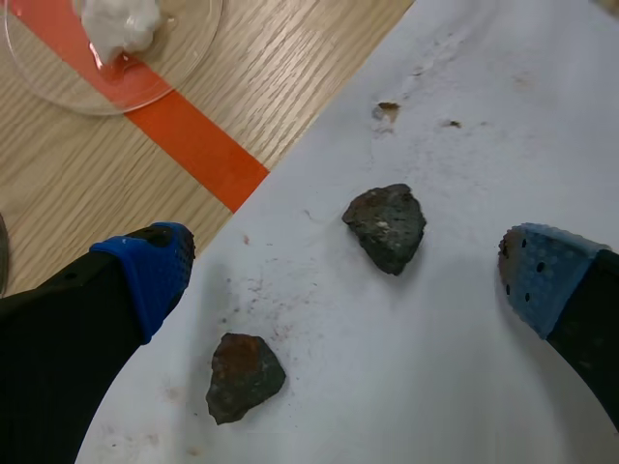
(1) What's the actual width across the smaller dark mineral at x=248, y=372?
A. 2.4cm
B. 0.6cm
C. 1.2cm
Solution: A
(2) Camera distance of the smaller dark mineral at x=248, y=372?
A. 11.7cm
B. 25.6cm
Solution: A
